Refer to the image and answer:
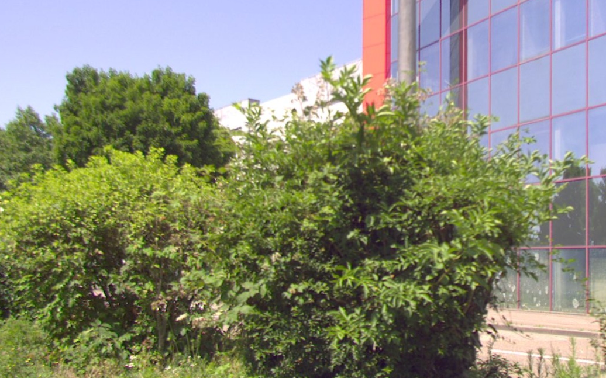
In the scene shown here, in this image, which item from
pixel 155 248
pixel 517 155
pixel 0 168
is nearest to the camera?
pixel 517 155

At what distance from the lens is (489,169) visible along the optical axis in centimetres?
317

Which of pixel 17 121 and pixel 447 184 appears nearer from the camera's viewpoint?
pixel 447 184

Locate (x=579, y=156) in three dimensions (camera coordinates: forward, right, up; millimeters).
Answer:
(2940, 1458, 175)

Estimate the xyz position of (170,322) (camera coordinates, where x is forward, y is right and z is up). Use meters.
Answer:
(6.30, -1.37, -1.37)

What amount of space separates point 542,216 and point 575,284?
24.6 inches

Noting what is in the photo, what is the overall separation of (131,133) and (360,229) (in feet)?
97.9

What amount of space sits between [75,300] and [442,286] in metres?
4.37

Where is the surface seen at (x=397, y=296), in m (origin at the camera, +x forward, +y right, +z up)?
(3.13, 0.52, -0.57)

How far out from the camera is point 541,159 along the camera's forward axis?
2.88m

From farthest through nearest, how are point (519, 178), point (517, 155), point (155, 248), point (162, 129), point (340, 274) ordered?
point (162, 129) → point (155, 248) → point (340, 274) → point (519, 178) → point (517, 155)

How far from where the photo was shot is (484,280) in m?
2.88

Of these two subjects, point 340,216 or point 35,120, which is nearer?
point 340,216

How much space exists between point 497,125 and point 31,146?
53071 millimetres

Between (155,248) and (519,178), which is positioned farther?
(155,248)

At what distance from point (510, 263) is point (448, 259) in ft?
2.00

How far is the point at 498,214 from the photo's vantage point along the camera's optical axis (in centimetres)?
310

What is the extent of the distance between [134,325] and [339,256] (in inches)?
159

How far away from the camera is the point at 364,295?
3.36 meters

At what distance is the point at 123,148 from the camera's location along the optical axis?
31.3 m

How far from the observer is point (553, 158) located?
284 cm

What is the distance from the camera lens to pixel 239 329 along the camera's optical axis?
24.1ft

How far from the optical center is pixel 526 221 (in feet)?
10.5
